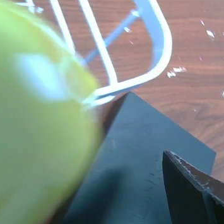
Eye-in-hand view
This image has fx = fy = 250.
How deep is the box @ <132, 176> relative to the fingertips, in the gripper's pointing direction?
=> In the gripper's forward direction, the gap from the tips to the box @ <132, 176> measures 0.5 centimeters.
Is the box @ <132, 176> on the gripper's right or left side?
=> To bring the tool in line with the box @ <132, 176>, nudge it right.
